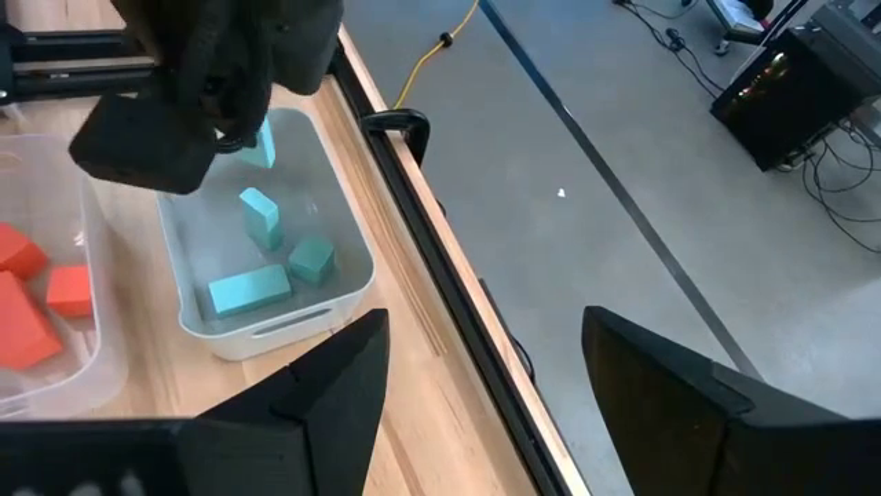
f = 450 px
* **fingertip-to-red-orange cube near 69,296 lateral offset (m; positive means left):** +0.288
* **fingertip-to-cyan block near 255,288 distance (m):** 0.321
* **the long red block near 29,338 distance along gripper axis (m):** 0.165
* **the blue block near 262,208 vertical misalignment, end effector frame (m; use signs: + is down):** +0.042
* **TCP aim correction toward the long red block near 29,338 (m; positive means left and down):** (+0.299, +0.108)
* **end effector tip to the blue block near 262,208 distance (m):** 0.310
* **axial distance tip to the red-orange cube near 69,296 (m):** 0.192
